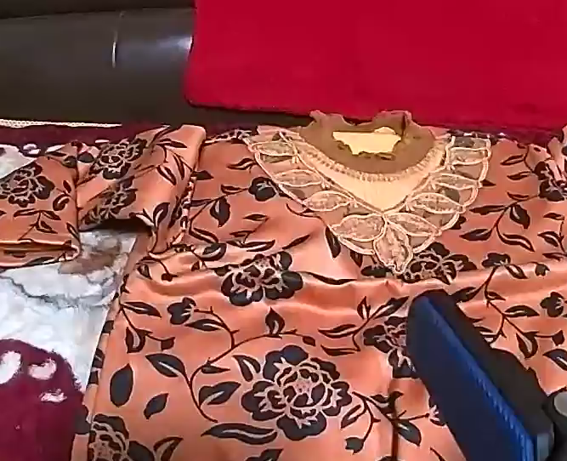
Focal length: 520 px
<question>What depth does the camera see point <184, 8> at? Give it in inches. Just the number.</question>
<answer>27.2</answer>
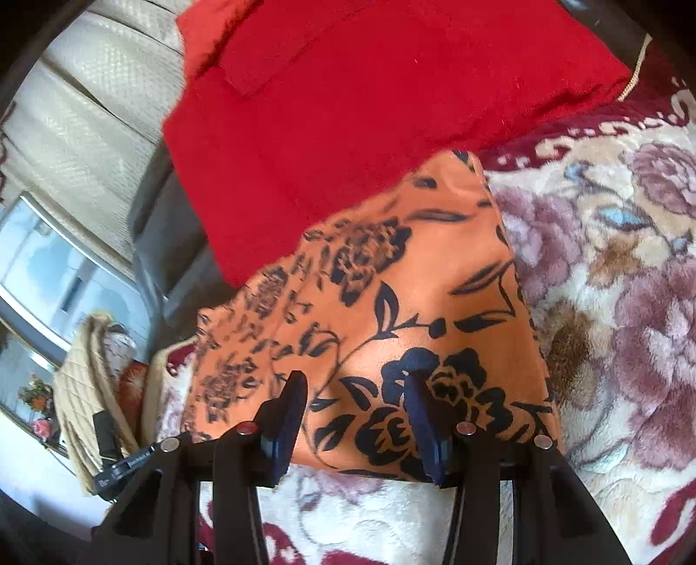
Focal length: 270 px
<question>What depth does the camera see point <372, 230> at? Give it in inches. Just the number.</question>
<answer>8.0</answer>
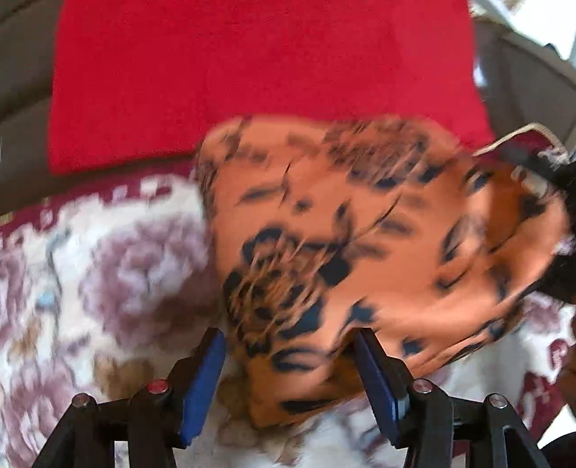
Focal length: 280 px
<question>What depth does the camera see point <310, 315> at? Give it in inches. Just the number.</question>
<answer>4.7</answer>
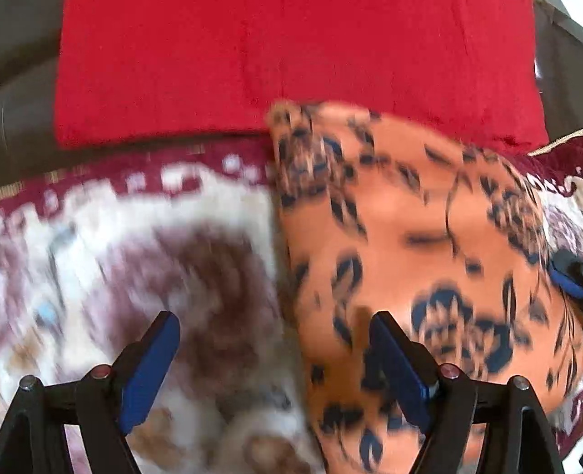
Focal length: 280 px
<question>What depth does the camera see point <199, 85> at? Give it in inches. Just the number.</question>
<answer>10.6</answer>
